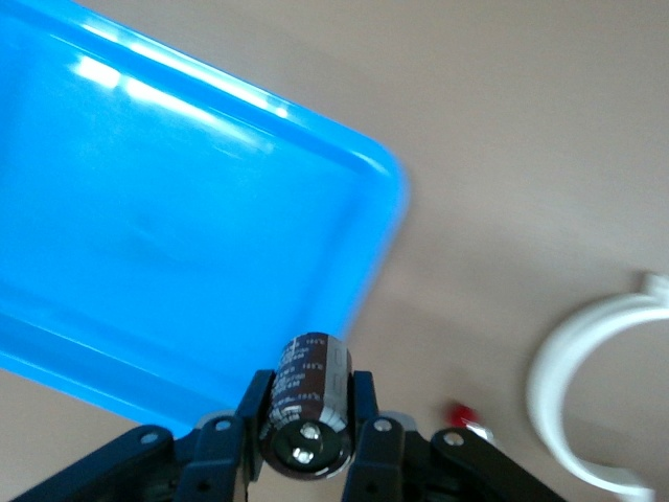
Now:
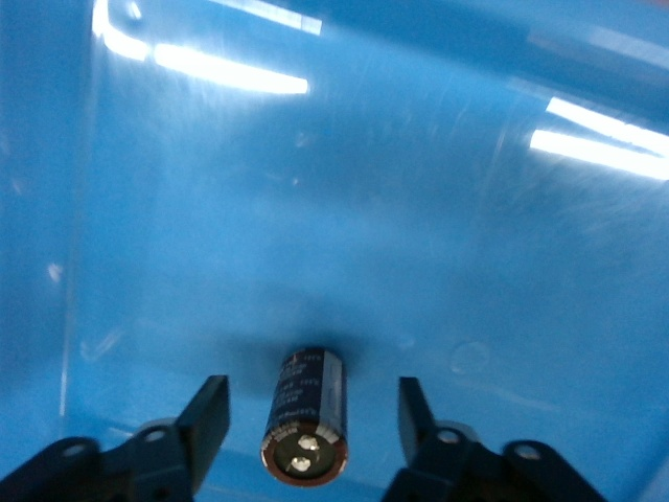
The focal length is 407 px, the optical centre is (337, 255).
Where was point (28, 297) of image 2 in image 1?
out of view
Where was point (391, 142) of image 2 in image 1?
[139, 125]
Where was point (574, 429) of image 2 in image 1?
[250, 312]
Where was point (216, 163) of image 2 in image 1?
[51, 124]
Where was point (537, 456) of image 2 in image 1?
on the gripper
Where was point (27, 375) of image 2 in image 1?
out of view
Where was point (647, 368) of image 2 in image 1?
[287, 275]
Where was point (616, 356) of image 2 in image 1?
[268, 265]
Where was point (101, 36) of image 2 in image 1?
out of view
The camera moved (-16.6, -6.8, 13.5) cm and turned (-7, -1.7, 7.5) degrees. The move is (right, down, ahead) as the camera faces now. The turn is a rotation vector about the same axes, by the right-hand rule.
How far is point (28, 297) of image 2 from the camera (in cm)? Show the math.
Same point in image 1: out of view, so can't triangulate
Estimated depth ≈ 15.2 cm
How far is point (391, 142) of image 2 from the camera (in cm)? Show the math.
Same point in image 1: (139, 125)
Lens distortion: small
With the camera's turn undone = (139, 125) rotated by (7, 1.7, -7.5) degrees = (127, 98)
Disparity in x = 127 - 391 = -264 px
Pixels from centre = 127 - 337 = -210 px
Depth = (focal length * move right - pixels from centre * move ahead) / disparity = (407 * (-16.6) - (-210) * 13.5) / (-264) = (-6756.2 - (-2835)) / (-264) = -3921.2 / (-264) = 14.9 cm
